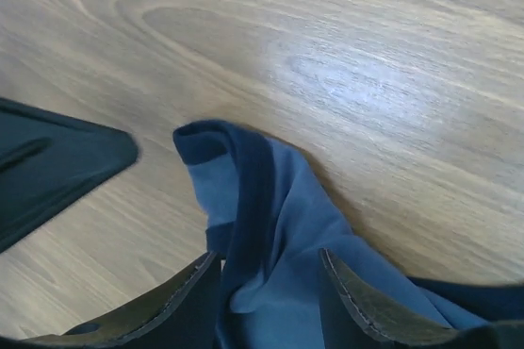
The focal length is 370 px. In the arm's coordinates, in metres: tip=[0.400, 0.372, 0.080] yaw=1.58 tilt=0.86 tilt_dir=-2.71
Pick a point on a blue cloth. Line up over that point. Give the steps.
Blue cloth: at (273, 216)
Where the gripper would land: (290, 247)
Gap right in the picture: about -0.009 m
Gap up in the picture: about 0.014 m
Picture right, in the arm's axes = (cos(yaw), sin(yaw)) = (cos(1.58), sin(1.58)) = (-0.009, 1.000)
Picture up, in the arm's axes = (-sin(yaw), cos(yaw)) = (-1.000, -0.009)
Move = gap right * picture right + gap up * picture up = -0.009 * (-0.009, 1.000) + 0.014 * (-1.000, -0.009) = (-0.014, -0.009) m
Target = tip + move = (0.400, 0.372) + (-0.014, -0.009) = (0.386, 0.363) m
Length of the move = sqrt((-0.014)^2 + (-0.009)^2) = 0.017 m
Lined up before moving (within 0.02 m)? 0.017 < 0.02, so yes
